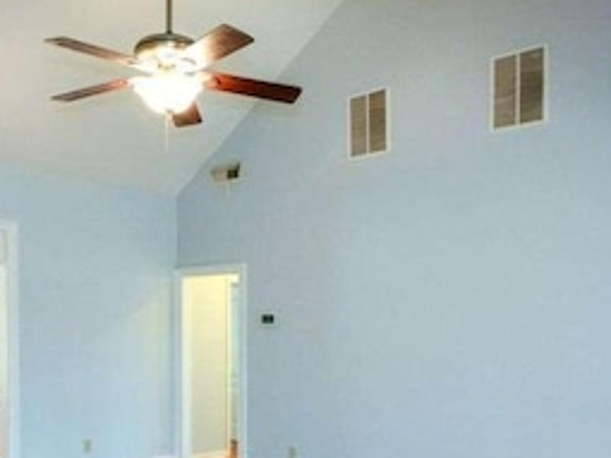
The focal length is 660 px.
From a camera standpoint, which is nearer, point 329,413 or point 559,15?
point 559,15

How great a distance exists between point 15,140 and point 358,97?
2.97 m

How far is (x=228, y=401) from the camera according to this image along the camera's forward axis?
25.2ft

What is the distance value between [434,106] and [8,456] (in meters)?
4.72

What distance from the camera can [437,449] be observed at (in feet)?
16.5

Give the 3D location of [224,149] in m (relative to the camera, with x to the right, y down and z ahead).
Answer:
(-0.87, -0.79, 6.75)

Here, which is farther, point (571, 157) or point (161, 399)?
point (161, 399)

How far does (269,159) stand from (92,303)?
226 cm

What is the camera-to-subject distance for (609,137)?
14.9 ft

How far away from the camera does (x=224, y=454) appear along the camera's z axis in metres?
7.41

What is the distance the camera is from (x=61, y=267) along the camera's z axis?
611 centimetres

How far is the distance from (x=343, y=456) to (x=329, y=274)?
1578mm

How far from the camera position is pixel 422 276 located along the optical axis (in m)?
5.26

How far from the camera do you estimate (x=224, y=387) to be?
24.6 ft

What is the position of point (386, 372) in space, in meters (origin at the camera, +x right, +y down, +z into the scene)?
(0.64, 1.19, 5.38)

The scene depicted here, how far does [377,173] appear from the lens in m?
5.59

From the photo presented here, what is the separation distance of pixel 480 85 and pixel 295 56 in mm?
1837

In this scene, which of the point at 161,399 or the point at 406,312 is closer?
the point at 406,312

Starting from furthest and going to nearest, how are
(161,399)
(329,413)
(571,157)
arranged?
(161,399)
(329,413)
(571,157)

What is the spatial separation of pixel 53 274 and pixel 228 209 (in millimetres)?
1845

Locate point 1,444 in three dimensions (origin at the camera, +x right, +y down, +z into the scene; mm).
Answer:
(-2881, 2038, 5756)

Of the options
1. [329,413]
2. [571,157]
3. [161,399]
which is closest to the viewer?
[571,157]

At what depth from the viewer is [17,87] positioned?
5004mm
